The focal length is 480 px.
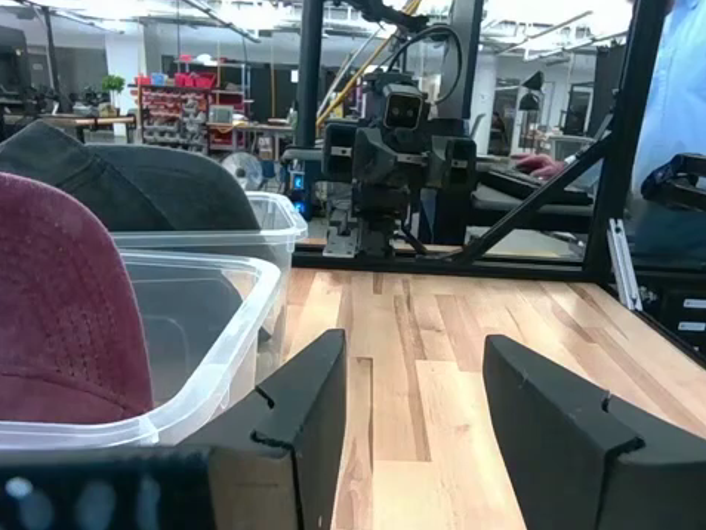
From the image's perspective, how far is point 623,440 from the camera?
60 mm

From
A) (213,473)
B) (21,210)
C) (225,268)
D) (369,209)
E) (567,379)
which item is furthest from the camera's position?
(369,209)

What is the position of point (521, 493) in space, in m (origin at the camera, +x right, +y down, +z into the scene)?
(0.031, 0.042, 0.085)

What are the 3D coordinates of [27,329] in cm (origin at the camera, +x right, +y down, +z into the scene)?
(-13.5, 2.7, 20.4)

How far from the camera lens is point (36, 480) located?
0.036m

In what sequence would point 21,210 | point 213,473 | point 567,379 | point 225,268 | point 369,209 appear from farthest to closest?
point 369,209 → point 225,268 → point 21,210 → point 567,379 → point 213,473

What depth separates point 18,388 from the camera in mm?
204

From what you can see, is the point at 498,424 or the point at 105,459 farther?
the point at 498,424

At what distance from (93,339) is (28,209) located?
0.060 metres

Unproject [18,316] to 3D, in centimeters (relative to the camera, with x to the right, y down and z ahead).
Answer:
(-13.7, 2.1, 20.2)

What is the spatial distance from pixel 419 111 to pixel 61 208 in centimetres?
42.6

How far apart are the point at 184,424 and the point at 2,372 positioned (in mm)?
90

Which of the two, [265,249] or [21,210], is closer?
[21,210]

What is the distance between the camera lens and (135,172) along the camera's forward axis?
1.276 ft

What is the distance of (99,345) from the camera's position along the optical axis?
215 mm

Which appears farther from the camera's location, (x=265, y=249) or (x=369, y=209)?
(x=369, y=209)

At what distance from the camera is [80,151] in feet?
1.263

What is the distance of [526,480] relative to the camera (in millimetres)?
83

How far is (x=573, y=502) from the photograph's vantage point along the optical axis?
68mm

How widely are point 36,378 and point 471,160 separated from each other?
0.486 metres

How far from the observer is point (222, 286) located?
1.117 feet

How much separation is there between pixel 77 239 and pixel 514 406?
18.9 centimetres
